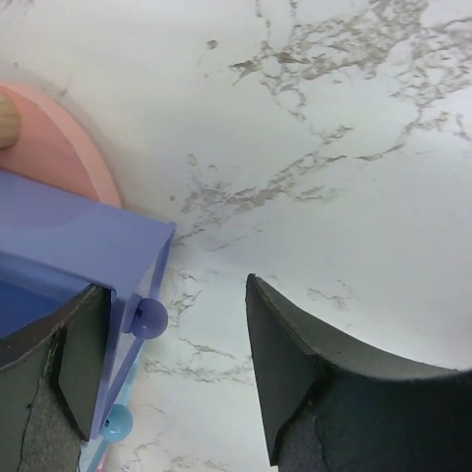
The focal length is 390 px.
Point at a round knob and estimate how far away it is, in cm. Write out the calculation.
Position in the image: (150, 317)
Opposite edges: (144, 338), (157, 300)
Size in pixels = √((157 - 144)² + (338 - 300)²) = 40 px
True size ≈ 1.9 cm
Distance = focal length · true size / size in pixels = 390 · 1.9 / 40 = 18.5 cm
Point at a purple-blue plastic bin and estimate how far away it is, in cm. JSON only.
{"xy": [15, 230], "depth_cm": 15.5}
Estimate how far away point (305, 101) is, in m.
0.167
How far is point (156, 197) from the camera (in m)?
0.220
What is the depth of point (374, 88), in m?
0.153
